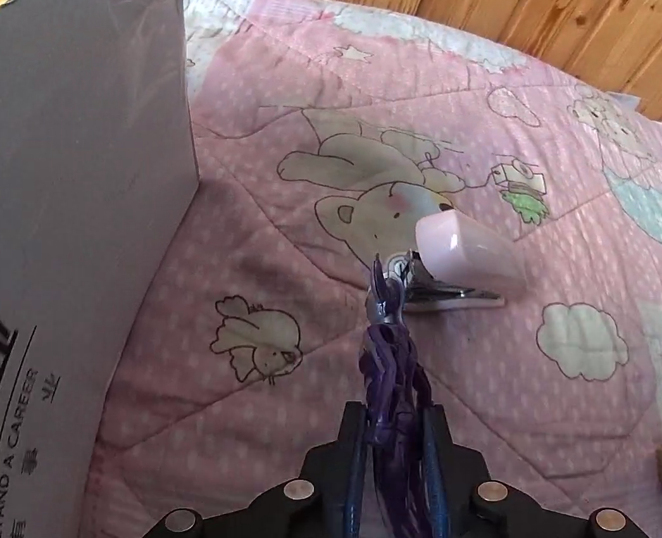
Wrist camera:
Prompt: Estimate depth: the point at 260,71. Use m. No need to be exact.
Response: 0.23 metres

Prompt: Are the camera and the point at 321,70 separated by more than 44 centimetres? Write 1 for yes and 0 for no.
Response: 0

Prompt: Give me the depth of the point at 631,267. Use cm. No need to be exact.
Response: 20 centimetres

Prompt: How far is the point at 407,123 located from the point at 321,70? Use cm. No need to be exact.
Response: 7 centimetres

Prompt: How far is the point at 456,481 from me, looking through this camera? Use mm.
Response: 75 millimetres

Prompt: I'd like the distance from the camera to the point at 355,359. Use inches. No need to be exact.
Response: 6 inches

